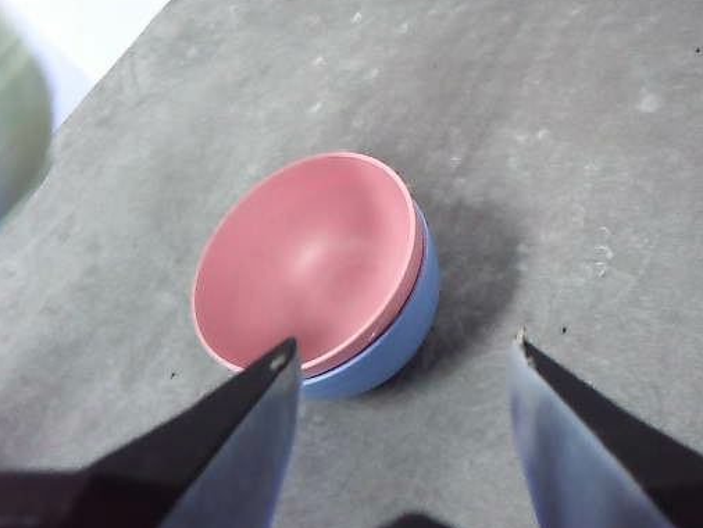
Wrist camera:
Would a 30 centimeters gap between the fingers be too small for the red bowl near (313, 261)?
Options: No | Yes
No
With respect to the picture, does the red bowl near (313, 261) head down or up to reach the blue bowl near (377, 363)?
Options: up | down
down
